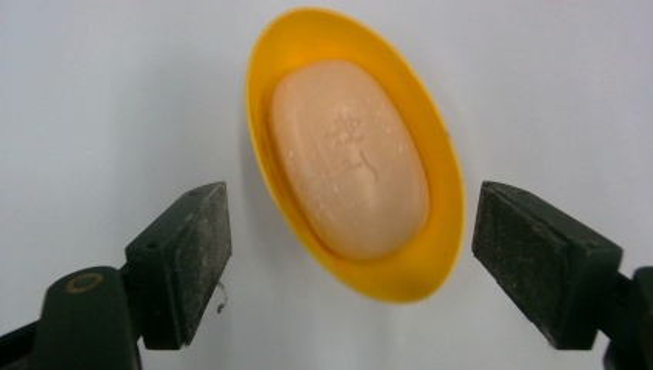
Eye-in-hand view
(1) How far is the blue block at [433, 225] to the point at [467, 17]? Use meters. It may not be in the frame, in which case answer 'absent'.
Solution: absent
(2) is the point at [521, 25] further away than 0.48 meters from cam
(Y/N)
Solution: N
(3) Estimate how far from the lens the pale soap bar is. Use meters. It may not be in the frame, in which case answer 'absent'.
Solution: 0.159 meters
